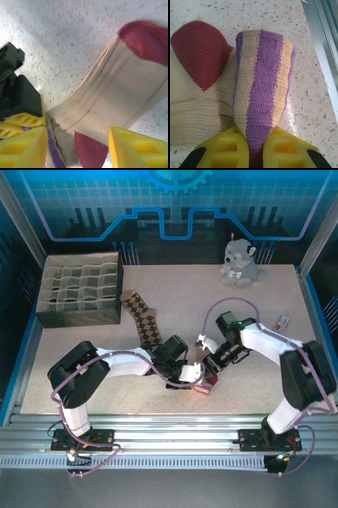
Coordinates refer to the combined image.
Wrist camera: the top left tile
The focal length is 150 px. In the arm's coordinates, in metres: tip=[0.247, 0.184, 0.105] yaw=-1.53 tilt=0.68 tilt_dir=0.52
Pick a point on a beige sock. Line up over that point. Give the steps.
Beige sock: pixel (131, 85)
Going straight down, the gripper lands at: (103, 117)
Gap right in the picture ≈ 0.034 m
Gap up in the picture ≈ 0.038 m
Picture right, in the arm's axes = (cos(yaw), sin(yaw)) = (cos(-1.53), sin(-1.53)) = (0.041, -0.999)
Picture up, in the arm's axes = (-sin(yaw), cos(yaw)) = (0.999, 0.041)
Move = gap right × picture right + gap up × picture up = 0.034 × (0.041, -0.999) + 0.038 × (0.999, 0.041) = (0.039, -0.032) m
Goal = tip + move = (0.247, 0.184) + (0.039, -0.032) = (0.286, 0.152) m
Length of the move = √(0.039² + (-0.032)²) = 0.050 m
Lined up to begin with (within 0.02 m)? 0.050 ≥ 0.02, so no
